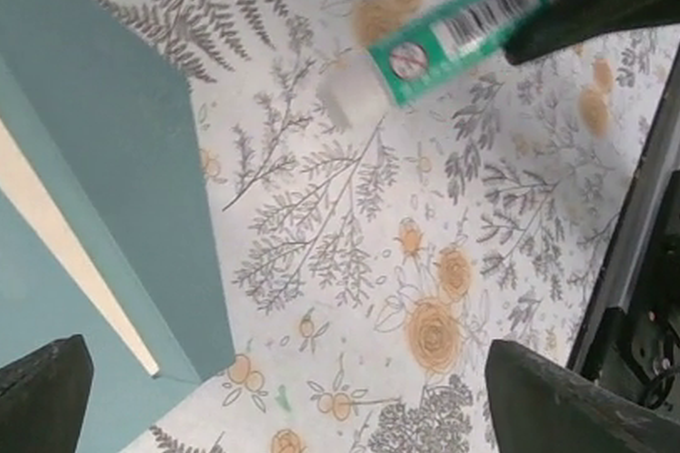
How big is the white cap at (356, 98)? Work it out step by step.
True size ≈ 1.8 cm
Opposite edges: (339, 66), (371, 125)
Size in the image = √((371 − 339)² + (125 − 66)²) = 67 px
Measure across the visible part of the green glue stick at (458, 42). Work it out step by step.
True size ≈ 1.8 cm
Opposite edges: (437, 6), (472, 65)
Size in the image = √((472 − 437)² + (65 − 6)²) = 69 px
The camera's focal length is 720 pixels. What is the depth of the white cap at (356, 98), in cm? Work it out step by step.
Depth = focal length × true size / size in the image = 720 × 1.8 / 67 = 19.3 cm
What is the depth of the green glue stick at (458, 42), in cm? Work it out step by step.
Depth = focal length × true size / size in the image = 720 × 1.8 / 69 = 18.8 cm
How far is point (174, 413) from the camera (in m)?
0.295
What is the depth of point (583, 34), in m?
0.194
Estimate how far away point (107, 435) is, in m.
0.276
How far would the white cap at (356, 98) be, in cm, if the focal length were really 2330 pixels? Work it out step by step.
Depth = focal length × true size / size in the image = 2330 × 1.8 / 67 = 62.6 cm
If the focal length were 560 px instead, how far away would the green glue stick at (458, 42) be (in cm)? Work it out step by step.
Depth = focal length × true size / size in the image = 560 × 1.8 / 69 = 14.6 cm
